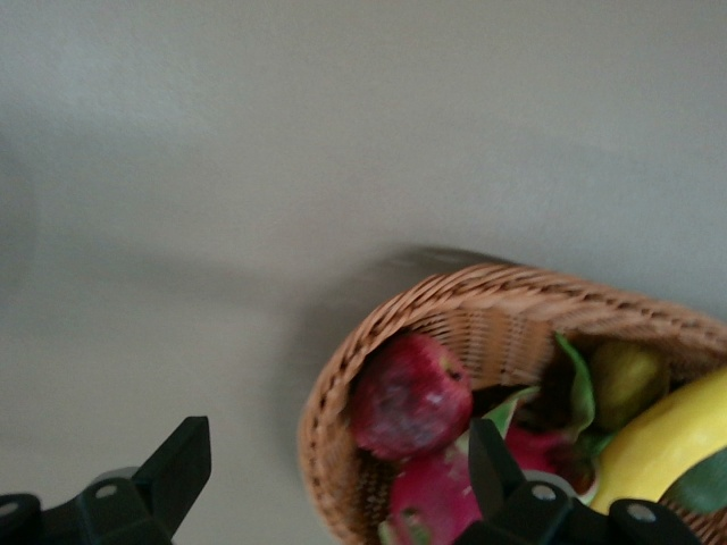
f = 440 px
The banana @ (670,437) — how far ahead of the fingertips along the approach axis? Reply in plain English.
Counting only the direction the gripper points, the banana @ (670,437) is ahead of the jaw tips by 0.095 meters.
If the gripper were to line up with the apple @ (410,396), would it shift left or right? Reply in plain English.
The lateral correction needed for the apple @ (410,396) is to the right.
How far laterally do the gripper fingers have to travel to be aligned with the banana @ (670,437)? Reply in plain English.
The left/right displacement of the banana @ (670,437) relative to the tool tip is 0.193 meters right.
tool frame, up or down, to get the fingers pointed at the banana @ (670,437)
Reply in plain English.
For pointing at the banana @ (670,437), the required vertical shift in the gripper's frame is down.
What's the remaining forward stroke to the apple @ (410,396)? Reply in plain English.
Ignoring sideways offset, the apple @ (410,396) is ahead of the fingertips along the gripper's pointing direction by 0.093 meters.
